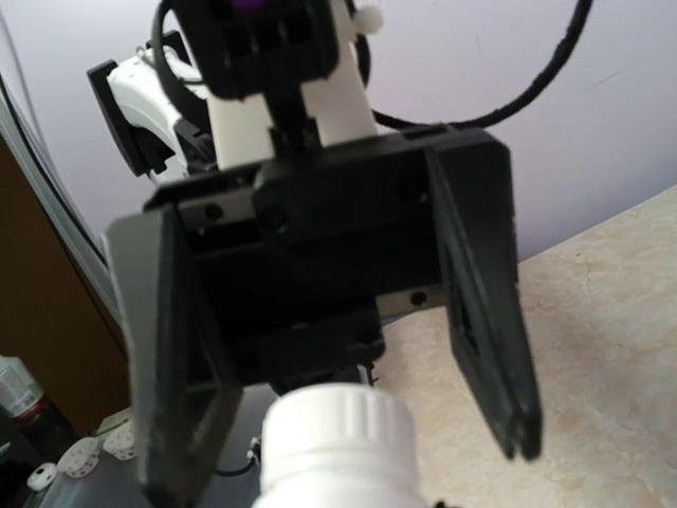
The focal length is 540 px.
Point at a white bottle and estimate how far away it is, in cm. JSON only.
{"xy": [340, 441], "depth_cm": 8.6}
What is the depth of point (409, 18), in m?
0.666
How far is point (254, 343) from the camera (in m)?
0.165
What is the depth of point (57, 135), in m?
0.681
